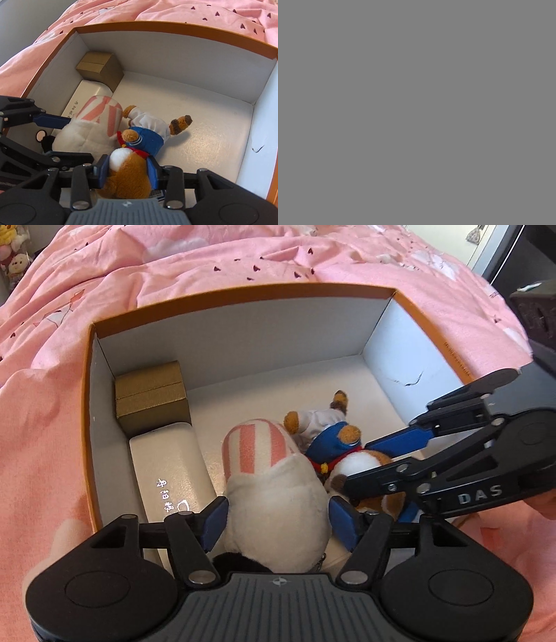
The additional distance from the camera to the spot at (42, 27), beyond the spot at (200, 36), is 36.4 inches.
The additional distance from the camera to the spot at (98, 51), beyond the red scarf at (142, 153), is 5.1 inches.
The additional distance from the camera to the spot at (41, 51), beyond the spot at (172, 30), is 4.8 inches.
